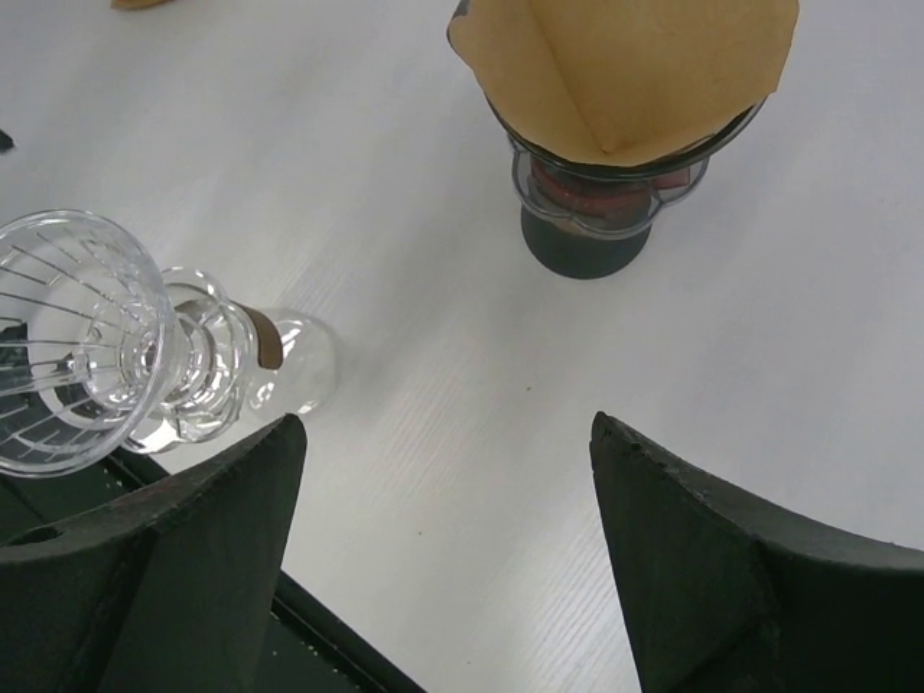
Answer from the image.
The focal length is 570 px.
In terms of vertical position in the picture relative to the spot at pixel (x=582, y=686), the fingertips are further up.
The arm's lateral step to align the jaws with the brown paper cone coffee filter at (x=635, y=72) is 8 centimetres right.
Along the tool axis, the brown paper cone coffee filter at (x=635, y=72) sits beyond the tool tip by 16 centimetres.
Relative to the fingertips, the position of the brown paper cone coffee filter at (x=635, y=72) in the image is higher.
